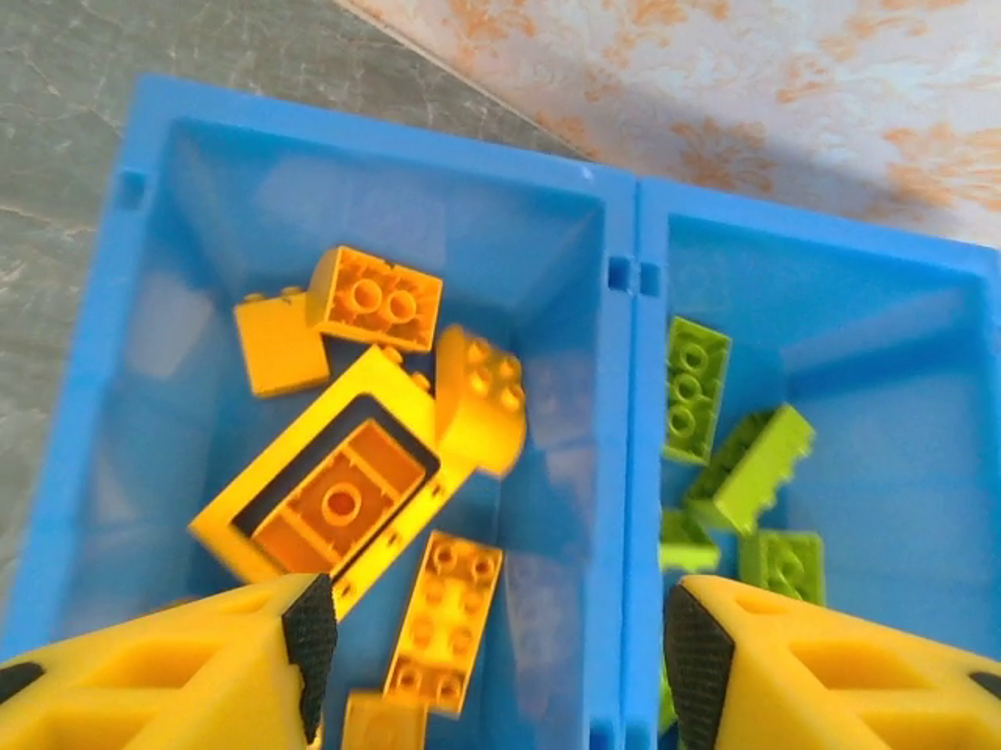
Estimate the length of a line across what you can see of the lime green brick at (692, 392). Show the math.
Actual span ≈ 6.6 cm
Endpoints: (684, 462), (701, 325)
Span in pixels = √((701 − 684)² + (462 − 325)²) = 138 px
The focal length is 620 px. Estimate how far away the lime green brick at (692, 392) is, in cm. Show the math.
Depth = focal length × actual span / span in pixels = 620 × 6.6 / 138 = 29.7 cm
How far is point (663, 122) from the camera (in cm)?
30.5
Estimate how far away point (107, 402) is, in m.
0.157
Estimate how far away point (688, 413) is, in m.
0.285
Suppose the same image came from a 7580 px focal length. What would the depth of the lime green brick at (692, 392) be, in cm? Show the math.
Depth = focal length × actual span / span in pixels = 7580 × 6.6 / 138 = 362.5 cm
